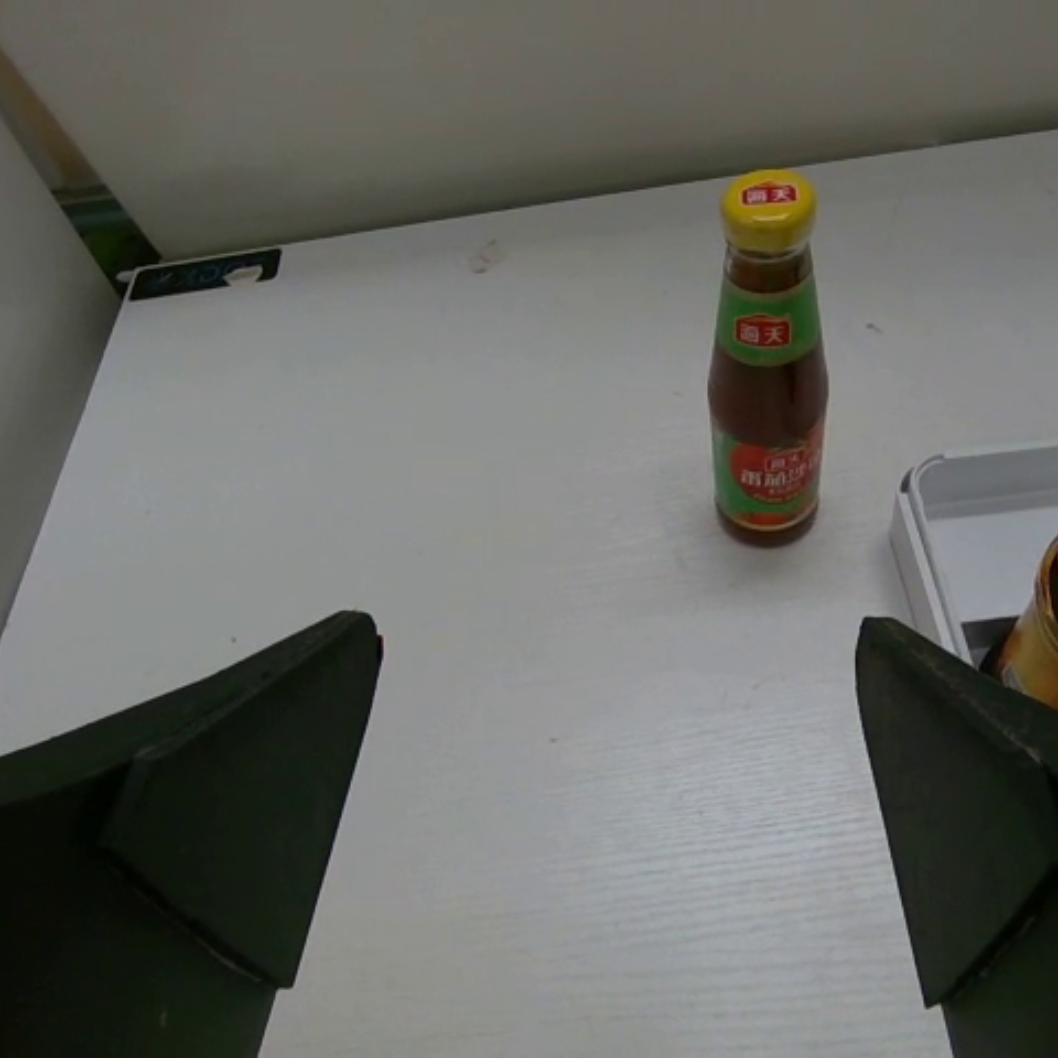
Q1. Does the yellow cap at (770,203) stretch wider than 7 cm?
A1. No

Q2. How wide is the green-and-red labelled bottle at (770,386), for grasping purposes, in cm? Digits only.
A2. 4.4

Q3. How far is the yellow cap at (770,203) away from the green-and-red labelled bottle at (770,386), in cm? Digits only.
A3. 7.7

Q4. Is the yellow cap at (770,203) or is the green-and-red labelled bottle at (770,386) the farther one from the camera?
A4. green-and-red labelled bottle

